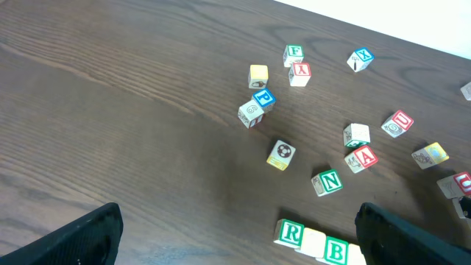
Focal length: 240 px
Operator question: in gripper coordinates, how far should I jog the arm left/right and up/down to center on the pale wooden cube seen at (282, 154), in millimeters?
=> Right: 67 millimeters, down: 112 millimeters
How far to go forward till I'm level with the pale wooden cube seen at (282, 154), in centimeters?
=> 23.3 centimeters
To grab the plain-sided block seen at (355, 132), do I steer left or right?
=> Right
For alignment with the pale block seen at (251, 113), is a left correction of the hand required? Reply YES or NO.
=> NO
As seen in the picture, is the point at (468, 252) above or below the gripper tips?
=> Below
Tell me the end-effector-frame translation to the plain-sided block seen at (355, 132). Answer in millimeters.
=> Right: 190 millimeters, down: 95 millimeters, forward: 274 millimeters
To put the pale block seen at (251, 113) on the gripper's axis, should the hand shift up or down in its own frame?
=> Down
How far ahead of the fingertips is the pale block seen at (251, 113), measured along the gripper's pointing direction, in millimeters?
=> 284 millimeters
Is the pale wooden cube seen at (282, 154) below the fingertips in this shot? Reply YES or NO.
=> NO
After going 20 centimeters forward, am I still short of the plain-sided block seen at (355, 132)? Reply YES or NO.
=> YES
